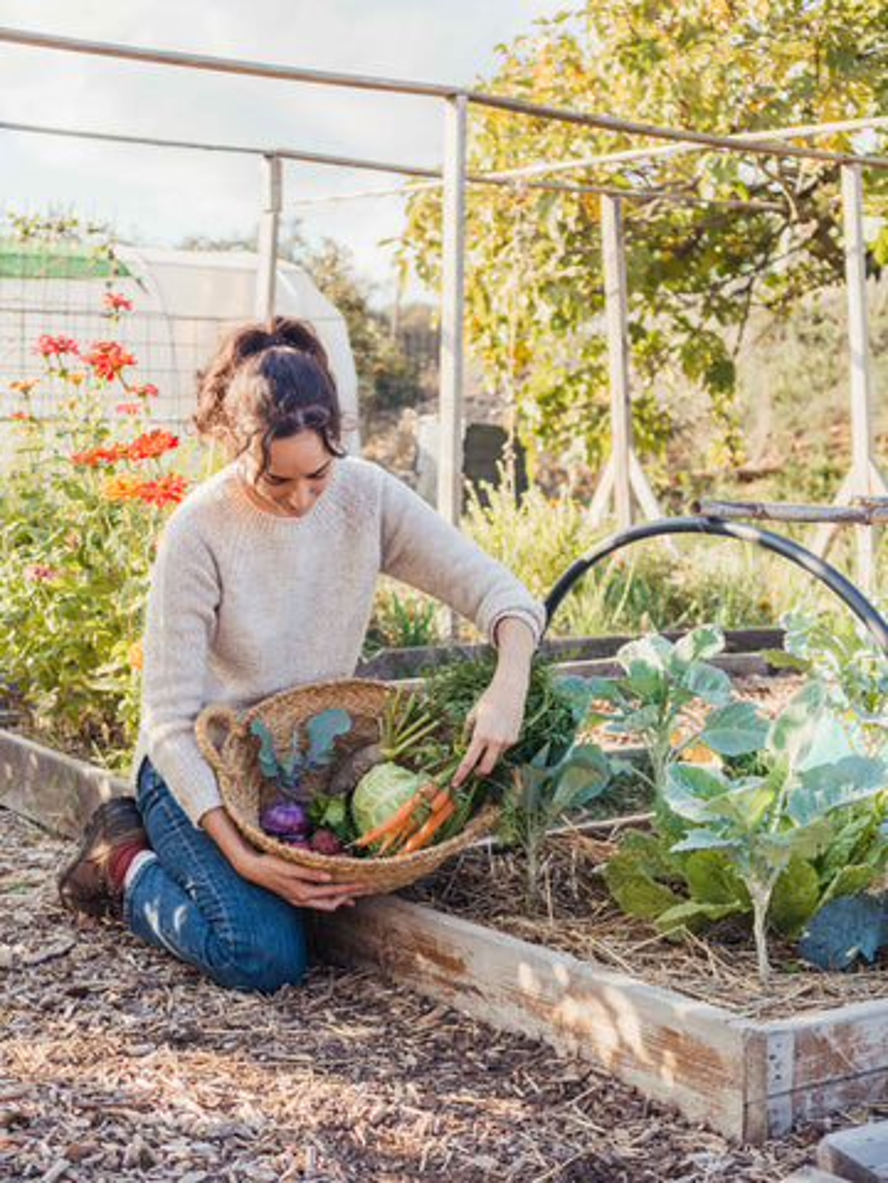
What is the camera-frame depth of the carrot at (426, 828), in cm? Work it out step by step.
Edge pixels: (448, 793), (404, 855)
True span across the view: about 12.8 cm
Apparent span = sqrt((448 - 404)^2 + (855 - 793)^2) = 76 px
Focal length: about 1310 px
Depth = focal length * true span / apparent span = 1310 * 12.8 / 76 = 220.6 cm
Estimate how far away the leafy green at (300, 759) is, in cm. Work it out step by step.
Edge pixels: (249, 727), (351, 727)
True span across the view: about 18.5 cm
Apparent span = 351 - 249 = 102 px
Depth = focal length * true span / apparent span = 1310 * 18.5 / 102 = 237.6 cm
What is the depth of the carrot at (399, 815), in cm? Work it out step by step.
Edge pixels: (361, 847), (435, 786)
True span across the view: about 16.0 cm
Apparent span = sqrt((435 - 361)^2 + (847 - 786)^2) = 96 px
Depth = focal length * true span / apparent span = 1310 * 16.0 / 96 = 218.3 cm
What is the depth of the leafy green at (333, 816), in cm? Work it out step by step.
Edge pixels: (341, 792), (342, 845)
True span across the view: about 9.7 cm
Apparent span = sqrt((342 - 341)^2 + (845 - 792)^2) = 53 px
Depth = focal length * true span / apparent span = 1310 * 9.7 / 53 = 239.8 cm
